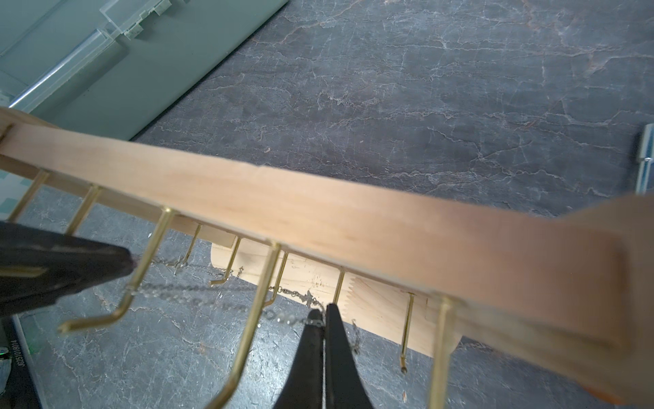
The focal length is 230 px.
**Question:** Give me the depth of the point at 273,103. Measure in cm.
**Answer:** approx. 32.3 cm

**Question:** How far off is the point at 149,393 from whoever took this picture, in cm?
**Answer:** approx. 23.4 cm

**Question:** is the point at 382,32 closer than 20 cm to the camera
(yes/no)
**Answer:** no

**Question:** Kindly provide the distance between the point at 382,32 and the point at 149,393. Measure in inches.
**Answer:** approx. 18.9 in

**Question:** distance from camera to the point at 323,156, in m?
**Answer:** approx. 0.272 m

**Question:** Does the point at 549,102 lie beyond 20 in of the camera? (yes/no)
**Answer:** no

